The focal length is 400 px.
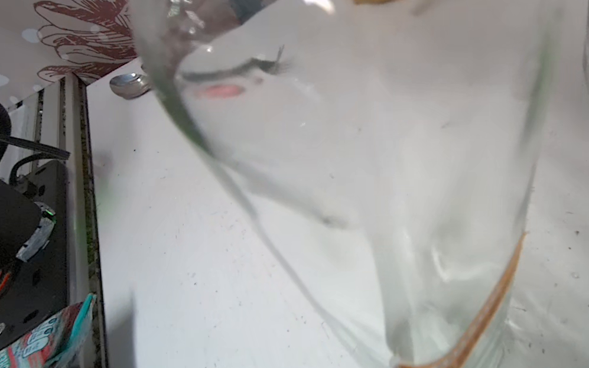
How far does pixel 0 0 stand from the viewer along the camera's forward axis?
58.7cm

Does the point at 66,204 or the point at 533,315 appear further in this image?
the point at 66,204

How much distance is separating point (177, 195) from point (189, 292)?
99 mm

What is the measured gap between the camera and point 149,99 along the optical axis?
0.509 meters

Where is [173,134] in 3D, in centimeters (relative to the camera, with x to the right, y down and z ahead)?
(-11.4, -4.7, 44.0)

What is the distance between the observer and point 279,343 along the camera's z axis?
0.247 metres

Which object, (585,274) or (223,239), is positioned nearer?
(585,274)

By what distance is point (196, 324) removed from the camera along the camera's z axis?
0.284 meters

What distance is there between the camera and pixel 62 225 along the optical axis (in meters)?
0.406

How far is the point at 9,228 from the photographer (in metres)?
0.376

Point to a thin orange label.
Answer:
[477,325]

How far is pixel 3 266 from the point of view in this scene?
383mm

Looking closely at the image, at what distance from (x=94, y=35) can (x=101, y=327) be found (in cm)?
45.1

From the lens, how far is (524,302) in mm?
190

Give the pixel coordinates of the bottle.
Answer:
(377, 124)

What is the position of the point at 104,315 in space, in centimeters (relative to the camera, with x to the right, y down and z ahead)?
(-12.8, 8.6, 32.8)

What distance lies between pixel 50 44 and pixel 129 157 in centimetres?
28.5

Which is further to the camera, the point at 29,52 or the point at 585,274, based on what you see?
the point at 29,52

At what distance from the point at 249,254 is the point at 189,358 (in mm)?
68
